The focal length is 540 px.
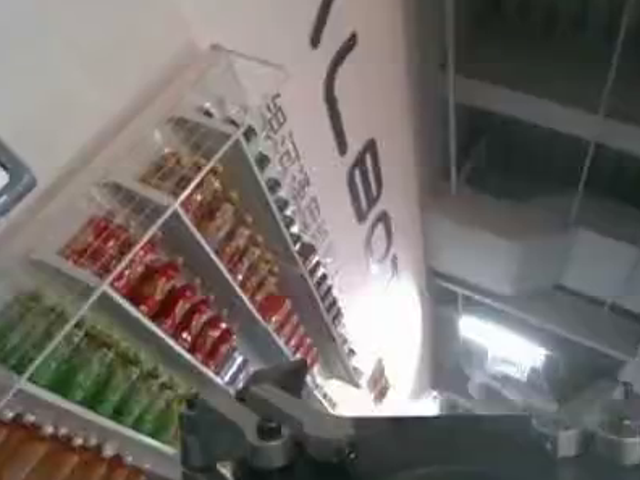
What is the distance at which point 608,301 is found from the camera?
16.640 ft

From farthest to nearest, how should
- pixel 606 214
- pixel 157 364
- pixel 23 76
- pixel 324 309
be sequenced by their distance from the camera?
pixel 606 214
pixel 324 309
pixel 157 364
pixel 23 76

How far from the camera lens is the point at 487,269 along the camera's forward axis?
5234 mm

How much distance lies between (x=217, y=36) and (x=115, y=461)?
1.604 metres

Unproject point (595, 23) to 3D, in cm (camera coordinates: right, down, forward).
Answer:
(187.8, -148.5, 340.6)

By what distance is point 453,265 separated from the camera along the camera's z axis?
18.415 ft

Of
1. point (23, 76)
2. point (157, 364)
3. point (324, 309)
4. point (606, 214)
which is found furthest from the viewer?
point (606, 214)

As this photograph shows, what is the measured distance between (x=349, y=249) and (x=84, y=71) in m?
2.523

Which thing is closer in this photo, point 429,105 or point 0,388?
point 0,388

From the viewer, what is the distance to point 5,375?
1553 millimetres

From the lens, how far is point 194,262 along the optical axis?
2.062m

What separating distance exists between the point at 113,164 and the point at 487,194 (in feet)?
12.330

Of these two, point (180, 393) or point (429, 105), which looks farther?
point (429, 105)

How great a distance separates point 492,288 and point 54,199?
464.9cm

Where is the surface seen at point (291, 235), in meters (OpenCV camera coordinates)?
(-0.113, -0.021, 2.378)

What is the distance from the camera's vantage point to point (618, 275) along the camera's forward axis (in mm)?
4582

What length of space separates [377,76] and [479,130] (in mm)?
1910

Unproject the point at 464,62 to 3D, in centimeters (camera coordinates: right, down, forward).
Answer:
(106.0, -130.2, 380.6)

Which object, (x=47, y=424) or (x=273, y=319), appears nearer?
(x=47, y=424)

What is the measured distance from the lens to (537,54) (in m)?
3.636

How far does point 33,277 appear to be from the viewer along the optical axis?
5.688ft

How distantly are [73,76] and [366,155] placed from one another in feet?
7.102

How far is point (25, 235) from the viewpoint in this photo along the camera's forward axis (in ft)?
5.639
